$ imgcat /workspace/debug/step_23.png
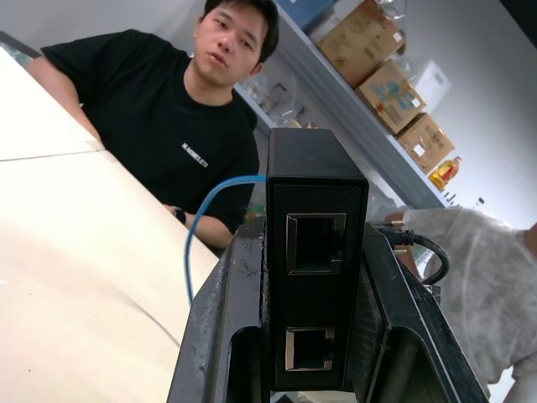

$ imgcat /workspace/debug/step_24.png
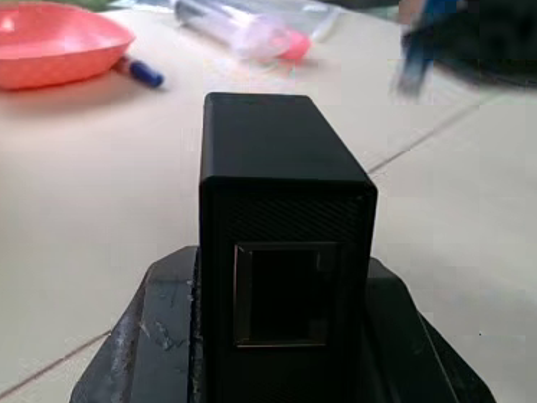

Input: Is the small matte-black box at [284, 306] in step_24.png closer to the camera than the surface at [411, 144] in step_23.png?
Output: yes
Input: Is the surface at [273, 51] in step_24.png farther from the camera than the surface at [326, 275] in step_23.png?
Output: yes
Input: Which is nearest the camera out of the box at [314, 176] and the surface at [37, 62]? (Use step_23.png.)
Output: box at [314, 176]
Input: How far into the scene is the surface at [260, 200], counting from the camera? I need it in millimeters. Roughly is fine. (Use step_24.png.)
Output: 68
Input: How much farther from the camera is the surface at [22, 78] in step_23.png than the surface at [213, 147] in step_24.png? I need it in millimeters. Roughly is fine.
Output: 566
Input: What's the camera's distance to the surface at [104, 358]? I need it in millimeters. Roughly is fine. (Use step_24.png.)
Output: 69
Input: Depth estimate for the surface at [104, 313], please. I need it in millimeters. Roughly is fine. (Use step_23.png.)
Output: 302
